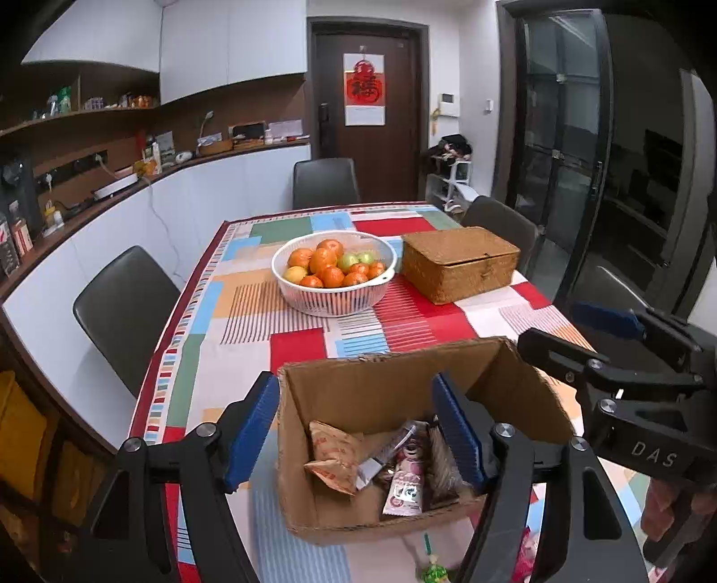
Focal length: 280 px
Question: Compute the depth of the cardboard box @ (x=395, y=395) in camera coordinates. I need it in meters.
Answer: 0.273

Question: For this image, is the camera closer to the wicker box @ (x=460, y=263) or not, when compared with the point at (x=399, y=408)? (Y/N)
Answer: N

Question: Tell me the depth offset from the dark packet @ (x=444, y=462) to the white bowl @ (x=334, y=303). I need it in meters.
Answer: 0.247

